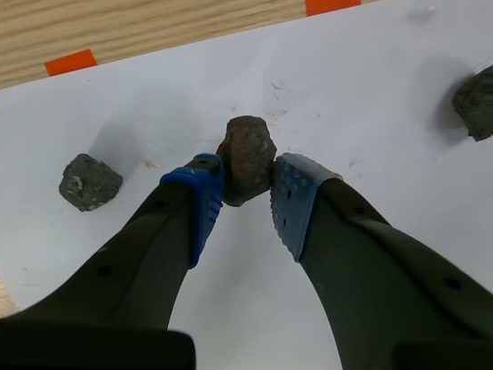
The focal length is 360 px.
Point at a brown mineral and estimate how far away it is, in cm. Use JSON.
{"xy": [247, 157], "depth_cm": 13.5}
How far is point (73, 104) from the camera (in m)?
0.14
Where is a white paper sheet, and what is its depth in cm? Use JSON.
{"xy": [385, 67], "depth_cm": 13.8}
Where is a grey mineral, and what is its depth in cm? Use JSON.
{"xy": [90, 181], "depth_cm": 13.5}
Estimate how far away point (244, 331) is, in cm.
18.9
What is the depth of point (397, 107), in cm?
14.4
